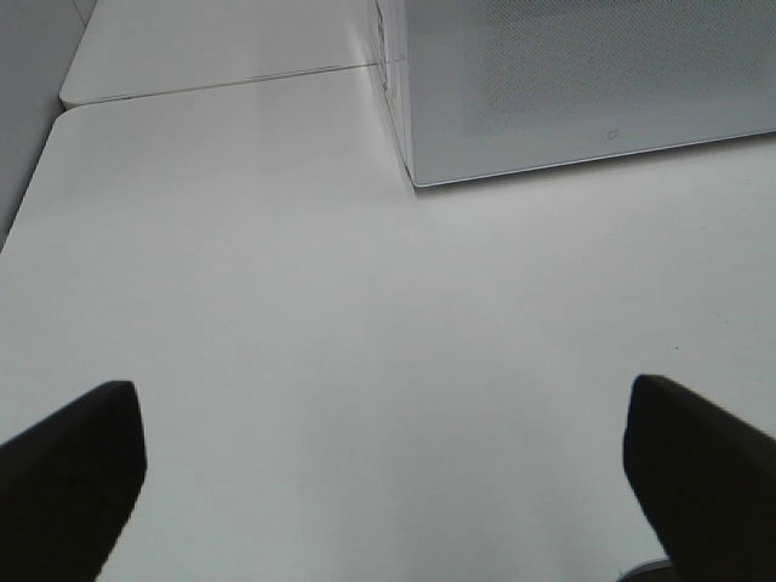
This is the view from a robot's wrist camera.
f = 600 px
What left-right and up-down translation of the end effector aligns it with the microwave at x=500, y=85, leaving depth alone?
90 mm right and 39 mm up, then it's aligned.

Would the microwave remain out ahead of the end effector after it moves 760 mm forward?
No

